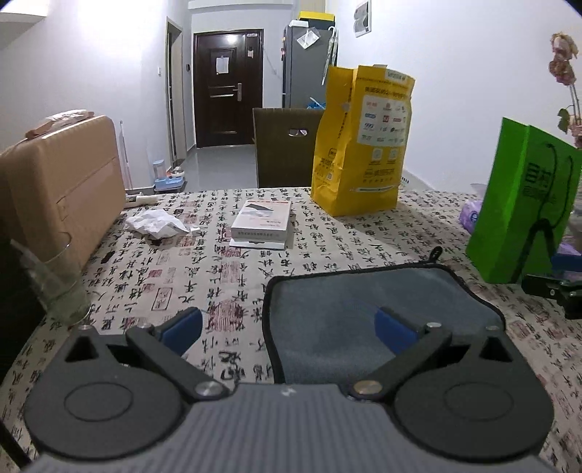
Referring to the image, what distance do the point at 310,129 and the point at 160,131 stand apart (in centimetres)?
236.1

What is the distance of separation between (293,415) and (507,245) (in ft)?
1.504

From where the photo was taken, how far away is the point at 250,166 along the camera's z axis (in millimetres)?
3372

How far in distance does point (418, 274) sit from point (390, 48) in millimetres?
1764

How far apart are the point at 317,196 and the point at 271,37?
171.26 inches

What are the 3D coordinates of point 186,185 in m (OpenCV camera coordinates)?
(-1.141, -0.632, 2.791)

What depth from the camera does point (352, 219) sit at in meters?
0.548

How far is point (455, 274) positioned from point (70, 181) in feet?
2.002

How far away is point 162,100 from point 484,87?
315.3 centimetres

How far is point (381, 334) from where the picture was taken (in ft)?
0.425

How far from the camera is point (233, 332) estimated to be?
0.295 m

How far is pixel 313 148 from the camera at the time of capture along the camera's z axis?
116.2 centimetres

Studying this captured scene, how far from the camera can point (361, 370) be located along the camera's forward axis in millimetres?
226

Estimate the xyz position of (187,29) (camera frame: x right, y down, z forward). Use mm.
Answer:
(-1643, -3406, 3089)

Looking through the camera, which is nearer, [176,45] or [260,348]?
[260,348]

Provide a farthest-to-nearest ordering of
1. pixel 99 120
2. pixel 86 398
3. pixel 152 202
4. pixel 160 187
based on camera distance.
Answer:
pixel 160 187 > pixel 152 202 > pixel 99 120 > pixel 86 398

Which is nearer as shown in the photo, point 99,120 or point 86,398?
point 86,398

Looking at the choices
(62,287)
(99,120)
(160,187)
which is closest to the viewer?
(62,287)

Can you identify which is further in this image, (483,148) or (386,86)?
(483,148)

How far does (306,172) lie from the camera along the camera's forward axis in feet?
3.931

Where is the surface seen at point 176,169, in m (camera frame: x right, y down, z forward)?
(-1.380, -0.894, 3.004)

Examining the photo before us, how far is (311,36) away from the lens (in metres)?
2.325

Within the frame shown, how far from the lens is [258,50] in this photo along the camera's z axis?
3575 millimetres
